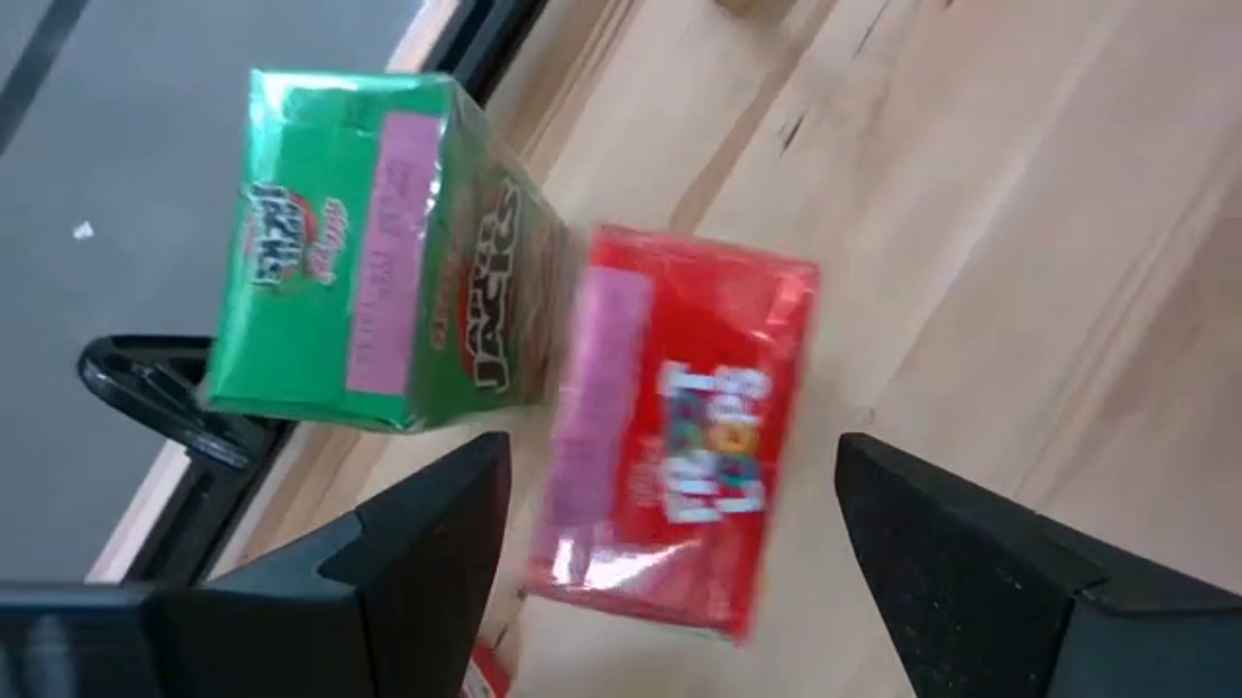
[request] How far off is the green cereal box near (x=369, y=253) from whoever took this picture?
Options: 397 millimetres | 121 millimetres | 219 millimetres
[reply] 121 millimetres
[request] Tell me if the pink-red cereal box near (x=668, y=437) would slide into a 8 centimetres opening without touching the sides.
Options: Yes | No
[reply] Yes
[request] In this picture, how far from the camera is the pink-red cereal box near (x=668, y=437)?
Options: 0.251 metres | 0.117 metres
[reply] 0.117 metres
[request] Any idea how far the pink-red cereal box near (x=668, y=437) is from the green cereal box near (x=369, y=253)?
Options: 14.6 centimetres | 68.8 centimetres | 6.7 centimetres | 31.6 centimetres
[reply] 6.7 centimetres
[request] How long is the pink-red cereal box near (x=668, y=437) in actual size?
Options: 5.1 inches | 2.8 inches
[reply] 2.8 inches
